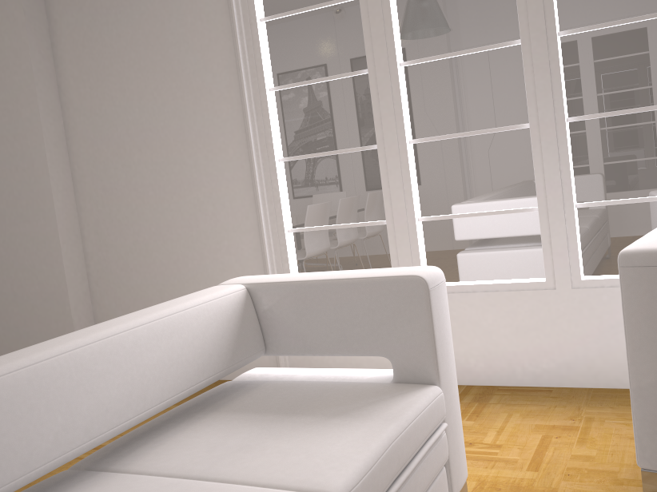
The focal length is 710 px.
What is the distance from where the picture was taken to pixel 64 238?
184 inches

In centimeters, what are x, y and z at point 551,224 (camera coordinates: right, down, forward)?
(107, -11, 340)

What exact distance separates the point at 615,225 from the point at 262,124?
1963mm

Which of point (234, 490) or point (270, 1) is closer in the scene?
point (234, 490)

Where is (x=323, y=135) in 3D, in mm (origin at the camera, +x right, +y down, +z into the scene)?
(-29, -616, 3929)

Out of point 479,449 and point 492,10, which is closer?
point 479,449

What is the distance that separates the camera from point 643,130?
3204 millimetres

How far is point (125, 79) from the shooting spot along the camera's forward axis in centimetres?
443

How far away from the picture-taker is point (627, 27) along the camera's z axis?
3.17 metres

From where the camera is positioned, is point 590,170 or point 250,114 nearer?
point 590,170

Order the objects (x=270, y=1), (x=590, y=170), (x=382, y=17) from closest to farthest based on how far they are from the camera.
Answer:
(x=590, y=170) → (x=382, y=17) → (x=270, y=1)

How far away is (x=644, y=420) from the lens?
2.24 meters

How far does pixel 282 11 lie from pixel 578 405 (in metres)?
2.56

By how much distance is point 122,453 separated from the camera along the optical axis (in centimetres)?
191

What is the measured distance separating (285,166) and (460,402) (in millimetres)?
1622

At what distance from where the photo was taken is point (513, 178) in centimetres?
350

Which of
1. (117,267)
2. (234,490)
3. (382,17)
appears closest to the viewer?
(234,490)

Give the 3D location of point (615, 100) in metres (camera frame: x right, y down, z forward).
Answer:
(1.33, -0.67, 3.24)

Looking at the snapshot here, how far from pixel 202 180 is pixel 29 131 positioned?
128cm

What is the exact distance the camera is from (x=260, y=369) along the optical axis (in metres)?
2.65

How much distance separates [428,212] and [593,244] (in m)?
0.84

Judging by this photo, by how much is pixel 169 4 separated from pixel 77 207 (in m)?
1.50

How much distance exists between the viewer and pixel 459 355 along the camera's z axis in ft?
12.2
